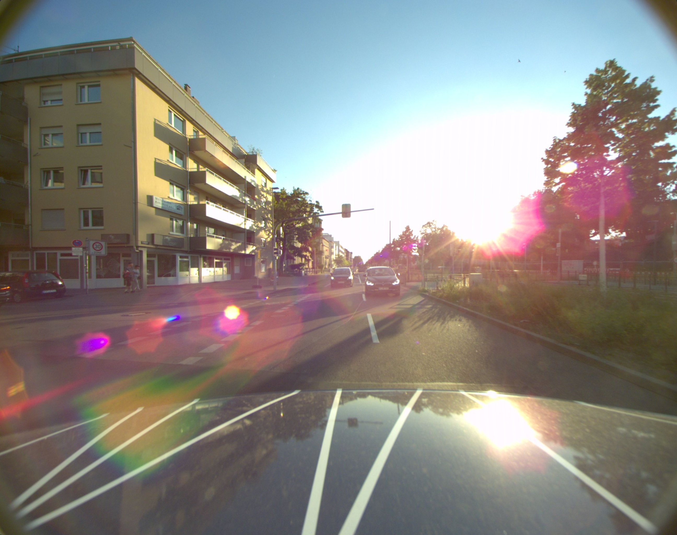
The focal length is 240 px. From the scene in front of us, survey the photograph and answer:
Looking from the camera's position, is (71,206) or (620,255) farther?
(620,255)

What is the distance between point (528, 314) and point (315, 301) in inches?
336

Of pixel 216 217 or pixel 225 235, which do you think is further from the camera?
pixel 225 235

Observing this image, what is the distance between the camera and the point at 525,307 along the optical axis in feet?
19.7

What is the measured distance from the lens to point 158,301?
12.5m

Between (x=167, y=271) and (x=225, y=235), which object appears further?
(x=225, y=235)

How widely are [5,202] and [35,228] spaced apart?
2058mm

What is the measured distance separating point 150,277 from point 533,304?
24680 millimetres

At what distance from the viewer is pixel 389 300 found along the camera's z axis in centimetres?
1166

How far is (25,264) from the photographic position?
16.6 m

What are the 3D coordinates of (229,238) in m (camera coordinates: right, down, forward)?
(-12.08, -3.46, 26.06)

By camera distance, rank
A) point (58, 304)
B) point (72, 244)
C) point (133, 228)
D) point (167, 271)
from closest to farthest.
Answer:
point (58, 304), point (72, 244), point (133, 228), point (167, 271)

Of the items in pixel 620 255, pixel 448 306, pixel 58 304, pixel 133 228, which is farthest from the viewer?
pixel 620 255

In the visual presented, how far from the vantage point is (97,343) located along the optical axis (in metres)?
5.55

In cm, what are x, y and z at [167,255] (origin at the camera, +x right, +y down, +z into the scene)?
(-1350, -116, 1864)

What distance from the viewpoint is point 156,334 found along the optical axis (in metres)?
6.16

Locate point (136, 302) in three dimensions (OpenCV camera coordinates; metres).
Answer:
(-10.30, 1.66, 12.05)

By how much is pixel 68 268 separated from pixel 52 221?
331 centimetres

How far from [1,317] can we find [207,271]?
1444cm

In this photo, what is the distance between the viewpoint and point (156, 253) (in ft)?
59.1

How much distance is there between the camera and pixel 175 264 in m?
20.3

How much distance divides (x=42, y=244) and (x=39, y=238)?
1.50 feet

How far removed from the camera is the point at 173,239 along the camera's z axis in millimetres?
18117
